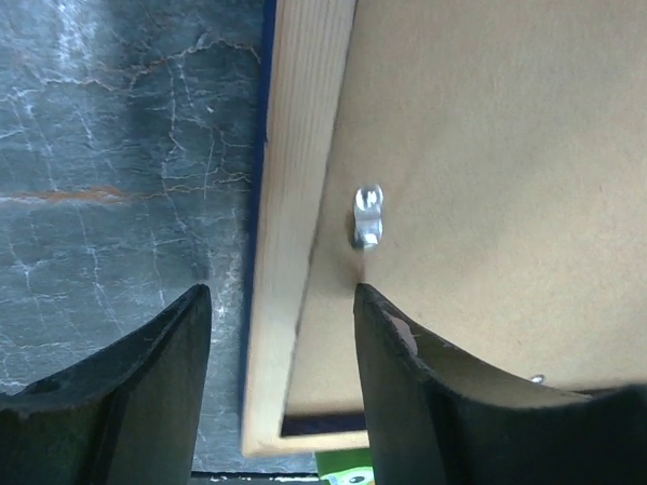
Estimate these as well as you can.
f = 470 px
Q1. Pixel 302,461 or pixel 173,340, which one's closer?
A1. pixel 173,340

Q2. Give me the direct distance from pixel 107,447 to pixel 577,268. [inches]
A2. roughly 6.5 inches

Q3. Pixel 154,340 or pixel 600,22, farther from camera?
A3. pixel 600,22

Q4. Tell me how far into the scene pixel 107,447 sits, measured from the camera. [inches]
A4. roughly 2.4 inches

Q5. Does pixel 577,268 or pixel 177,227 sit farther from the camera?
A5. pixel 577,268

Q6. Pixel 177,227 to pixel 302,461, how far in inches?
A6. roughly 6.8 inches

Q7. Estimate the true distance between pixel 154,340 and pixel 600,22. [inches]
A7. roughly 5.0 inches

